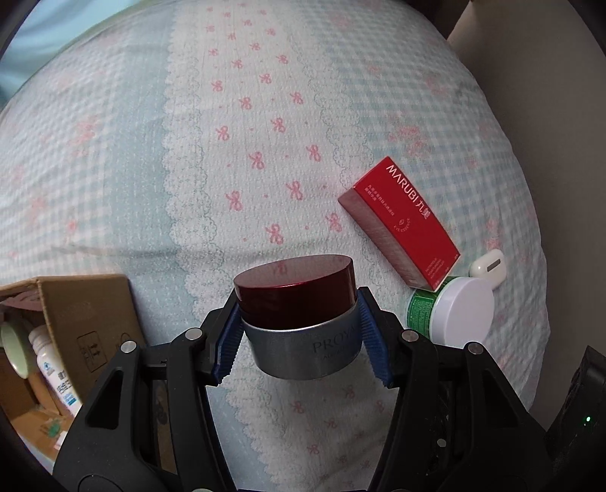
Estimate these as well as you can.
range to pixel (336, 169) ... 19.3 cm
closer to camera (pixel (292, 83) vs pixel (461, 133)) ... pixel (292, 83)
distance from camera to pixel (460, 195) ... 21.2 cm
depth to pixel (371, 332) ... 8.3 cm
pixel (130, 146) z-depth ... 16.2 cm
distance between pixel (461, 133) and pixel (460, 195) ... 9.3 cm
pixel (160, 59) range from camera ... 17.8 cm
